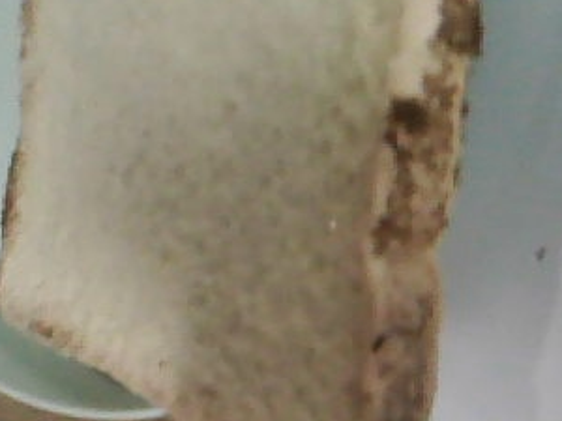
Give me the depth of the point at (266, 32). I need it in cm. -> 14.3cm.
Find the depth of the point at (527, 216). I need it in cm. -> 16.5cm.
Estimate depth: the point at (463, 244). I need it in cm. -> 17.2cm.
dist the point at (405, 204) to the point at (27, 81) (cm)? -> 9.8cm.
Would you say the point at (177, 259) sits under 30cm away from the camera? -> Yes.
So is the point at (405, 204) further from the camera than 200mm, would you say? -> No.
